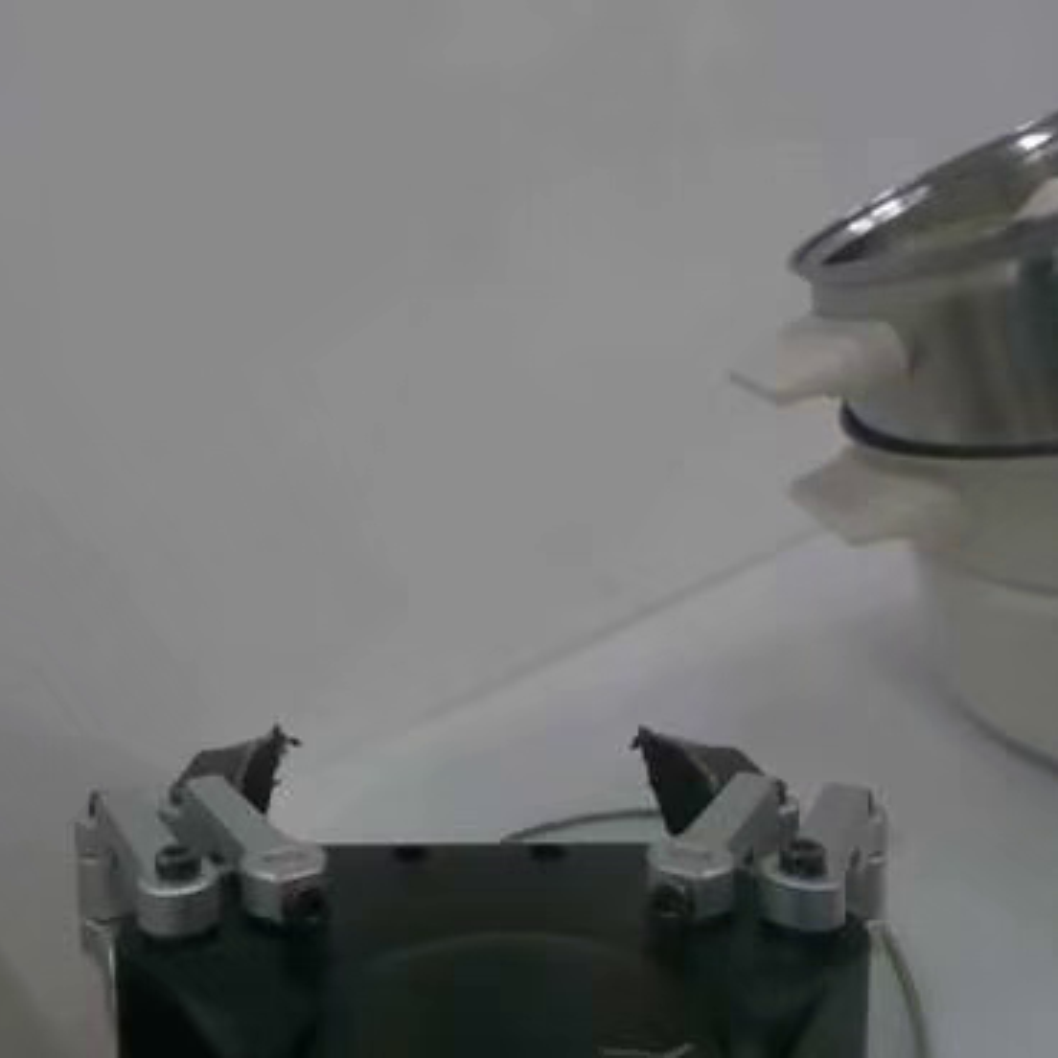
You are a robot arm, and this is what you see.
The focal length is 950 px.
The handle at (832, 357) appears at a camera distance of 330 mm.
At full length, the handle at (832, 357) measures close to 65 mm.
